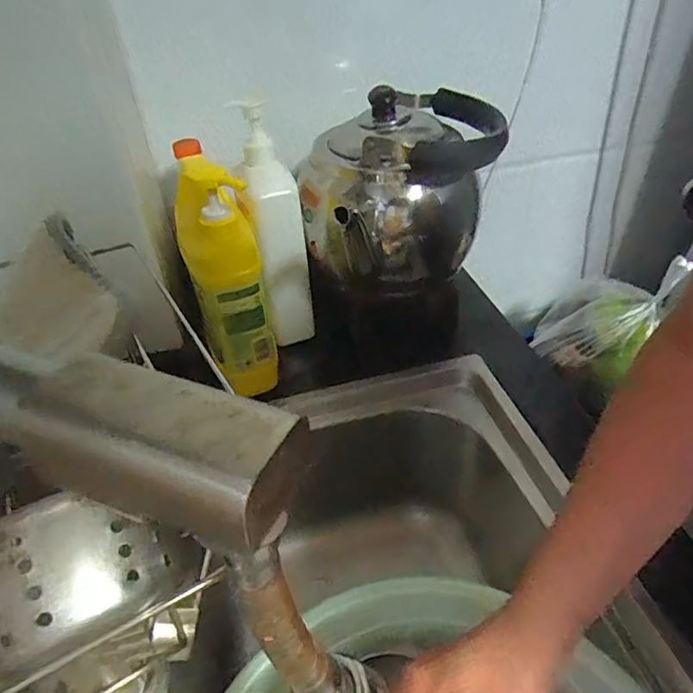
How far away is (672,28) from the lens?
67.9 centimetres

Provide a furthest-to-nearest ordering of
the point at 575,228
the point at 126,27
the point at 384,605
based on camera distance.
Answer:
the point at 575,228 > the point at 384,605 > the point at 126,27

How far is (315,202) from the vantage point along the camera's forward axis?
55.9 centimetres

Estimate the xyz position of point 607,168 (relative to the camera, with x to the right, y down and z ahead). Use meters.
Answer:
(0.399, -0.272, 0.795)

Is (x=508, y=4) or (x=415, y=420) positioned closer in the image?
(x=415, y=420)

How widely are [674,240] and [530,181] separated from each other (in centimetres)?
41.7

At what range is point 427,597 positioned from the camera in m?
0.448

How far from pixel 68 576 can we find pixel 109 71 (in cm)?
44.3

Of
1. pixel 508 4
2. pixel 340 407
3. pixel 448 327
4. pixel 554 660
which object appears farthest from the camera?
pixel 508 4

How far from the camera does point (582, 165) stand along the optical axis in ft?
2.652

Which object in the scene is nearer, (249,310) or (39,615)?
(39,615)

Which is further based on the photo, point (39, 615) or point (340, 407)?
point (340, 407)

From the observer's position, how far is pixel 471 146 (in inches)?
19.30

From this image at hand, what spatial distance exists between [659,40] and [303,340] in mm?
604

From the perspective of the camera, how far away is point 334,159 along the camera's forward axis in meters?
0.534

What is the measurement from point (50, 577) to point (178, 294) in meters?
0.433

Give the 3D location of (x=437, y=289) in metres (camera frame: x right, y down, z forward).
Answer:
(0.105, -0.066, 0.601)

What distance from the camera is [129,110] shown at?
525 mm

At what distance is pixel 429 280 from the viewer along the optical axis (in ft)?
1.934

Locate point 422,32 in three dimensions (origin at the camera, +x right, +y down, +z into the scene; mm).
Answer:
(107, -441, 730)

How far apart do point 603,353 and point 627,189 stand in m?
0.295

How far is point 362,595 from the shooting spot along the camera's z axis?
456mm

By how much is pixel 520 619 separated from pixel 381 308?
0.373 metres
